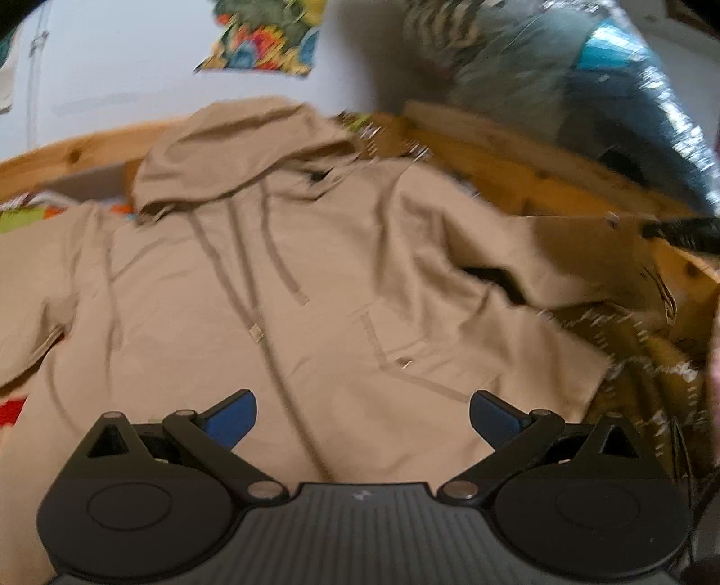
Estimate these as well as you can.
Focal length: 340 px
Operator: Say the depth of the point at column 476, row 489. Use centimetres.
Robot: 5.8 centimetres
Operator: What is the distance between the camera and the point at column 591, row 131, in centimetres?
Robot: 35.7 centimetres
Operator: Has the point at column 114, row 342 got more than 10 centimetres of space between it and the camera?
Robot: yes
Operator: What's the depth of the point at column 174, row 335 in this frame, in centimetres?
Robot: 29.7 centimetres
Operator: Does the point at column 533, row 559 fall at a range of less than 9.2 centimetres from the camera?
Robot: yes
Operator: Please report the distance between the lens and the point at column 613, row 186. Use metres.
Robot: 0.388 metres
